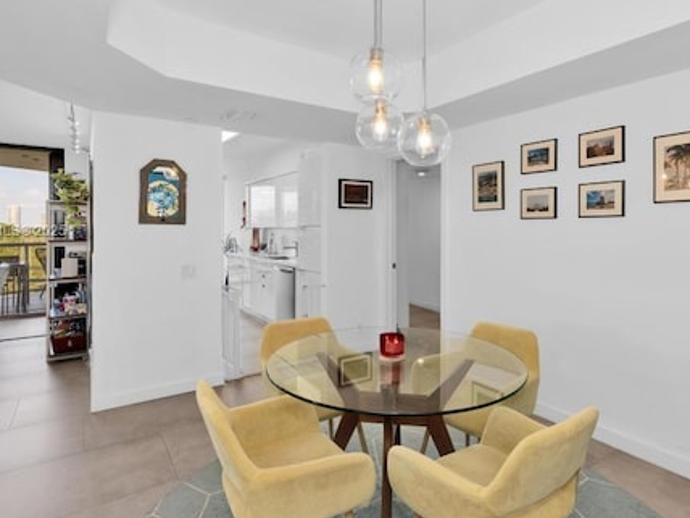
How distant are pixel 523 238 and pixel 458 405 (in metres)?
1.96

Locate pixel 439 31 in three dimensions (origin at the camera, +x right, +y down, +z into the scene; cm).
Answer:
(60, -145, 266)

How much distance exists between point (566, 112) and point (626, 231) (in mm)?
913

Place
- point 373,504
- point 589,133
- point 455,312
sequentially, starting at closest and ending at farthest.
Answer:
1. point 373,504
2. point 589,133
3. point 455,312

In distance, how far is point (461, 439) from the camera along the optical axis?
9.50ft

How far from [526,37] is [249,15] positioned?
163 centimetres

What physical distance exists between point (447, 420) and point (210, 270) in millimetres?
2432

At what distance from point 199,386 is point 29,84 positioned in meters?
2.41

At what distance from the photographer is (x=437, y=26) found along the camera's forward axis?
2.59 m

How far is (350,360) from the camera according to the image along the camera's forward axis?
2299mm

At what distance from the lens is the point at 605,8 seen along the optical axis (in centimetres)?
201

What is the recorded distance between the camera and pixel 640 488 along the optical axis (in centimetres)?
231

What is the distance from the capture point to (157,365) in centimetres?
373

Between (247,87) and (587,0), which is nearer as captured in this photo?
(587,0)

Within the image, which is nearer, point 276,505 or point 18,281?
point 276,505

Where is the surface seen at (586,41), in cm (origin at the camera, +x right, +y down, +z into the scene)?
(124, -112, 211)

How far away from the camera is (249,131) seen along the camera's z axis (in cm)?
391

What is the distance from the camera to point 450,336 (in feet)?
8.80

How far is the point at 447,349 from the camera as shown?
7.87 feet

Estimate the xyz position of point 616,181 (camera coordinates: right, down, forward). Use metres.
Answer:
(1.72, -0.49, 2.62)

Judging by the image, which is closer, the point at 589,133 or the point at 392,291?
the point at 589,133

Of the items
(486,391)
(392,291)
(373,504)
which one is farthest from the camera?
(392,291)

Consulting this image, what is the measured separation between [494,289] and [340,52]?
2156 millimetres
